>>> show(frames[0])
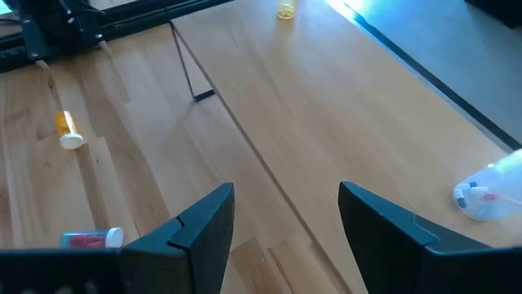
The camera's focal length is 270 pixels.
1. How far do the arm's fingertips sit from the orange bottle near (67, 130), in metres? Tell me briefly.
Around 0.406 m, I'd say.
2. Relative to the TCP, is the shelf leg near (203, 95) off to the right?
nope
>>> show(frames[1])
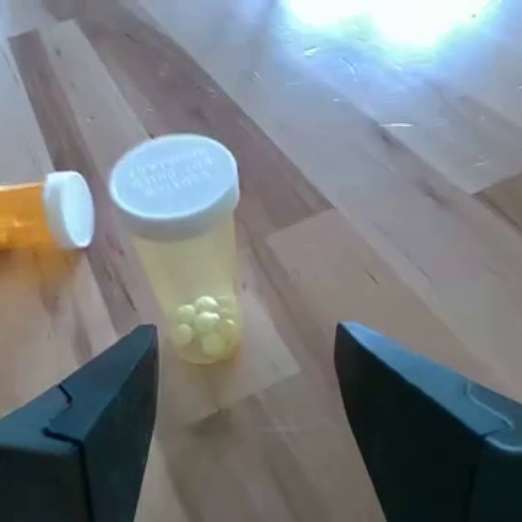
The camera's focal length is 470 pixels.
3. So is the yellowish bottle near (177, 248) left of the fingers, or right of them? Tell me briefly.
Left, I think.
